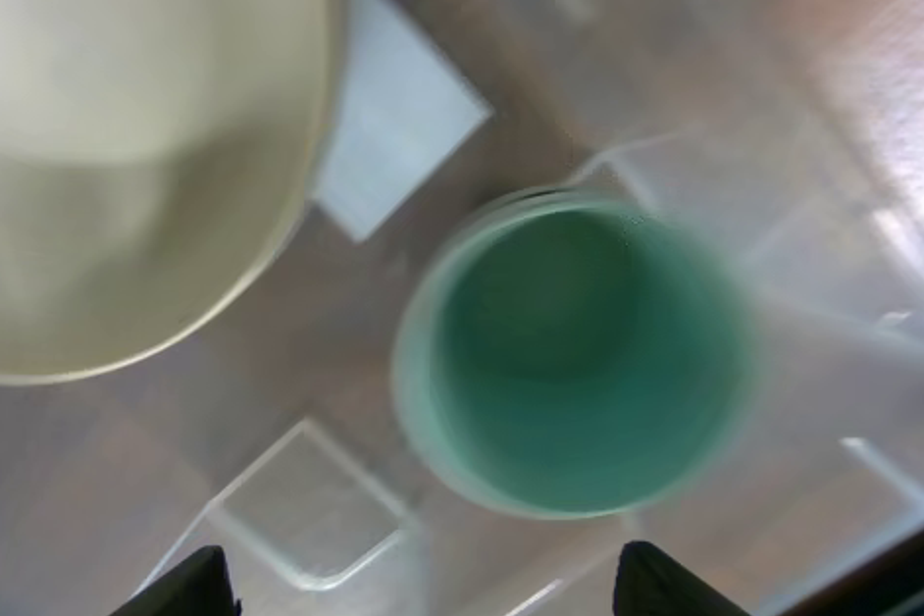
Tell me, which is farther from the gripper's fingertips: the white label or the green cup?

The white label

If the gripper were moved 40 cm forward, would its fingertips stop short of the cream bowl at x=38, y=175?

No

If the robot picked up the green cup, which horizontal direction would it need to carry it to reach the cream bowl at x=38, y=175?

Left

To get the cream bowl at x=38, y=175 to the green cup, which way does it have to go in the frame: down or up?

Down

